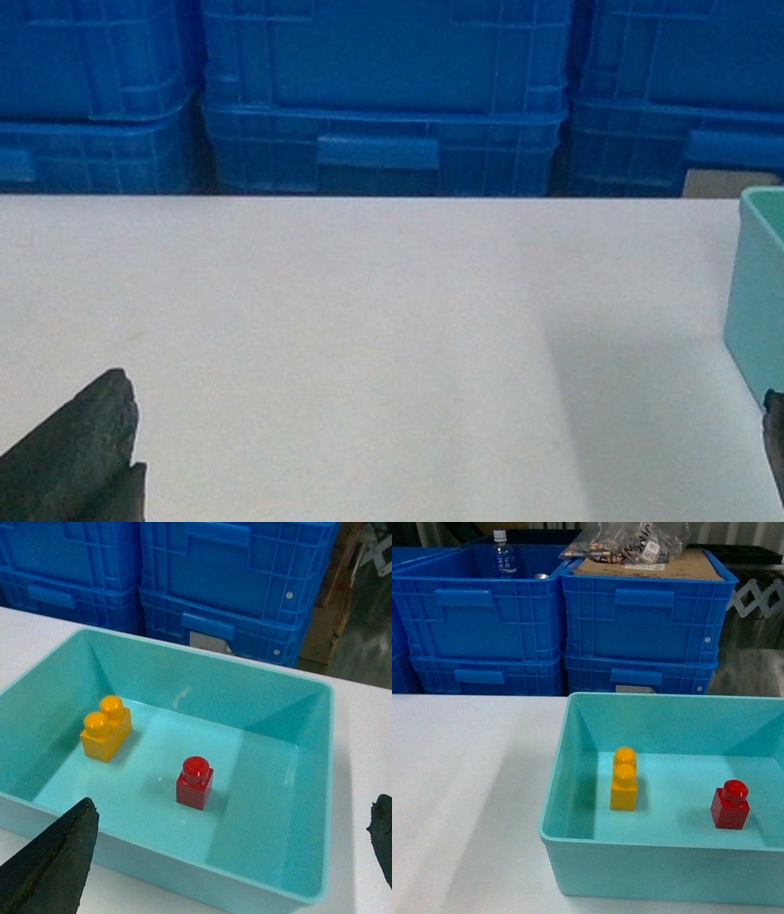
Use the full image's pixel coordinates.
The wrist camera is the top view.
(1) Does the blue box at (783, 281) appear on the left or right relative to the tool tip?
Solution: right
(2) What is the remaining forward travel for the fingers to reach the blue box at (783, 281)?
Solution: 0.243 metres
